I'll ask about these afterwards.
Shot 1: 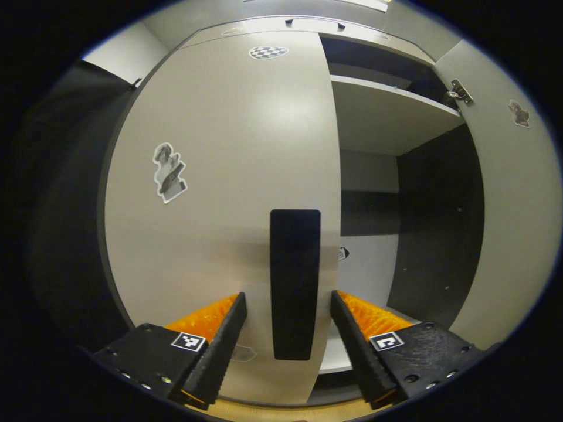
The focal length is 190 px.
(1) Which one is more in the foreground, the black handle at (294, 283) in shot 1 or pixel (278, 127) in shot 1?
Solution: black handle at (294, 283) in shot 1
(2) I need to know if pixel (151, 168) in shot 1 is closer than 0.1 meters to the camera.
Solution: no
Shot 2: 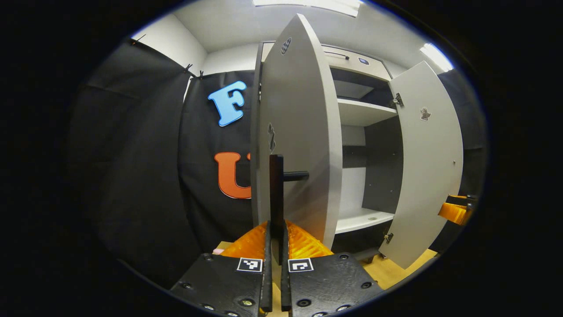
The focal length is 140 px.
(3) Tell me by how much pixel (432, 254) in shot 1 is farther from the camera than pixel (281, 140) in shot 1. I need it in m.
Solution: 0.130
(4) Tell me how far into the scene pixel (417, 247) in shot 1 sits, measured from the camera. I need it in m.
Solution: 0.327
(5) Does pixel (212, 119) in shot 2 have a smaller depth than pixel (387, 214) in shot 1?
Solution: no
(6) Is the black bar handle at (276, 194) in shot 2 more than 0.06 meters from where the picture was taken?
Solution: yes
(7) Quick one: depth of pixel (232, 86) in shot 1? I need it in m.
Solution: 0.141
